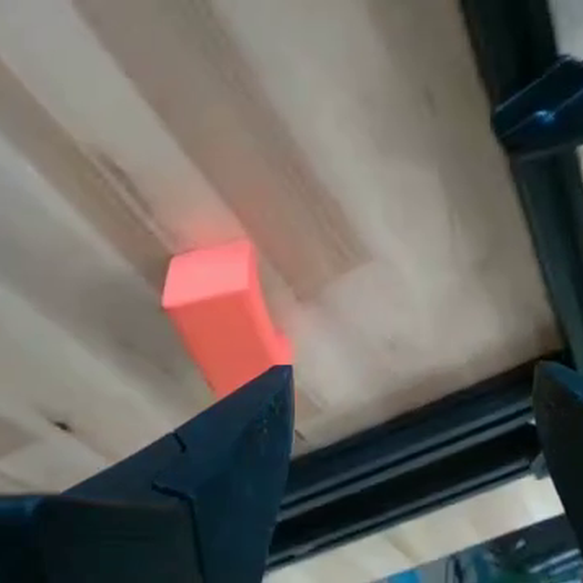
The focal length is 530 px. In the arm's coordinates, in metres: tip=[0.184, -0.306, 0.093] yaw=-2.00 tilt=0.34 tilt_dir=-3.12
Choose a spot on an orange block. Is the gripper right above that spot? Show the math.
Orange block: pixel (214, 303)
Going straight down, the gripper lands at: (354, 170)
Gap right in the picture ≈ -0.053 m
Gap up in the picture ≈ -0.032 m
Picture right, in the arm's axes = (cos(yaw), sin(yaw)) = (cos(-2.00), sin(-2.00)) = (-0.416, -0.909)
Picture up, in the arm's axes = (-sin(yaw), cos(yaw)) = (0.909, -0.416)
Move = gap right × picture right + gap up × picture up = -0.053 × (-0.416, -0.909) + (-0.032) × (0.909, -0.416) = (-0.007, 0.061) m
Target = tip + move = (0.184, -0.306) + (-0.007, 0.061) = (0.177, -0.245) m
Distance to move = √((-0.007)² + 0.061²) = 0.061 m
Lined up (within 0.02 m)? 0.061 ≥ 0.02, so no
